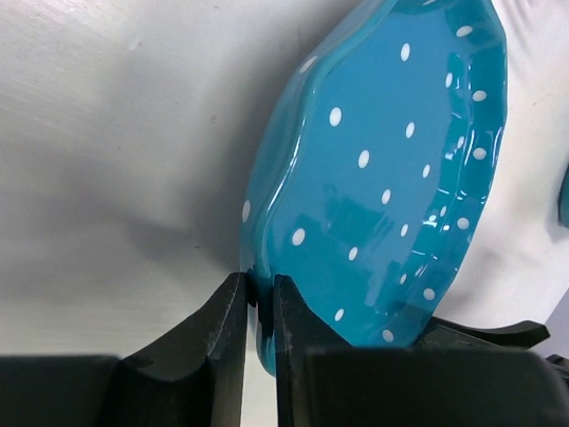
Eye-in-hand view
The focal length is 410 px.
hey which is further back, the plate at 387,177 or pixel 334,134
The plate at 387,177 is the farther one.
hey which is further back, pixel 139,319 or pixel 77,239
Pixel 139,319 is the farther one.
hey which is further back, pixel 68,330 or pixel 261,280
Pixel 68,330 is the farther one.
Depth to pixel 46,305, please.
It's 0.145 meters away.
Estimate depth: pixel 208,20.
0.141 meters, roughly.
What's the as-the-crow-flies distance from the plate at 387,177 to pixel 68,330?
About 0.151 meters apart.
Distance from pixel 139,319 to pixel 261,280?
About 0.073 meters, straight-line.
